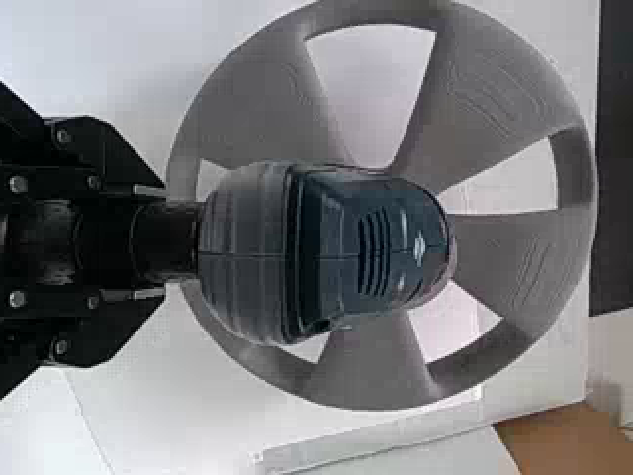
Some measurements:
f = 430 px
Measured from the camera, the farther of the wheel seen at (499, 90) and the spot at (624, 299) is the spot at (624, 299).
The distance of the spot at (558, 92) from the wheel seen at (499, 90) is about 3.7 cm.
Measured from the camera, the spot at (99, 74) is 33.2 cm away.
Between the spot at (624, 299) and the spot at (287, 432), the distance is 121.9 cm.
